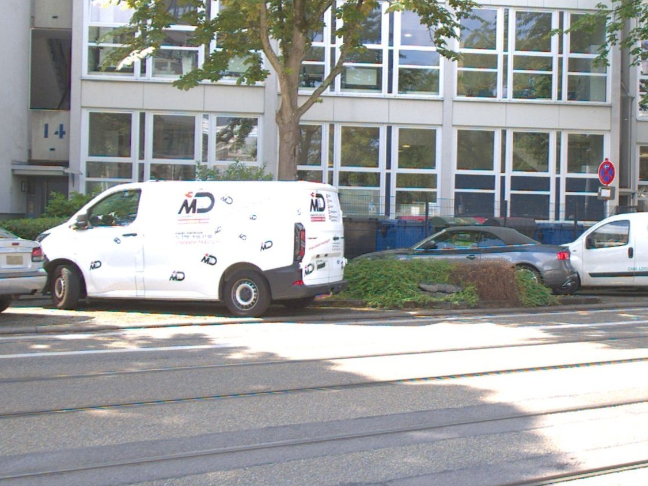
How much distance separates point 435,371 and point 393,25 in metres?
22.1

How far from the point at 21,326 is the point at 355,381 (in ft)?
18.9

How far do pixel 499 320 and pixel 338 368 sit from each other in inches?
195

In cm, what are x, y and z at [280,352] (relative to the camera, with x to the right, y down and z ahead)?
(-43, 105, 952)

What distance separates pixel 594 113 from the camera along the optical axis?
29.2 m

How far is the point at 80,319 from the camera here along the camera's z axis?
501 inches

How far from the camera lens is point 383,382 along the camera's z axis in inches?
305

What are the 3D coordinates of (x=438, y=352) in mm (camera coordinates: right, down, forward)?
(1160, 1065, 9446)

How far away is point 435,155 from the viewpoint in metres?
31.4

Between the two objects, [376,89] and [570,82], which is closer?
[376,89]

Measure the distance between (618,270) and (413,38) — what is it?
16229 mm

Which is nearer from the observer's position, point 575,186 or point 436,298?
point 436,298

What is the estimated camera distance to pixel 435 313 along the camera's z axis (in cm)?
1407

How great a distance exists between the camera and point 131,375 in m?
8.08

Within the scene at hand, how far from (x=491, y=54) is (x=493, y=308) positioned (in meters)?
20.3

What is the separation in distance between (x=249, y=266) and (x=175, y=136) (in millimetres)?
19710

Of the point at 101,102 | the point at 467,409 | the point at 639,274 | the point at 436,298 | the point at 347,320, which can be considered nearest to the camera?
the point at 467,409

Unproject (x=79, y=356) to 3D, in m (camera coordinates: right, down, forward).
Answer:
(-2.33, 1.03, 9.27)

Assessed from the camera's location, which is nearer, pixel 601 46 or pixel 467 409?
pixel 467 409

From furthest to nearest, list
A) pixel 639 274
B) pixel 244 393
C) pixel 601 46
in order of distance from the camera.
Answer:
pixel 601 46 > pixel 639 274 > pixel 244 393

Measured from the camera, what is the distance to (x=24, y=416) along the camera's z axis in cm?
651

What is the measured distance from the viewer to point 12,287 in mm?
13254

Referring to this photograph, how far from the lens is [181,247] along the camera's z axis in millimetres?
14047
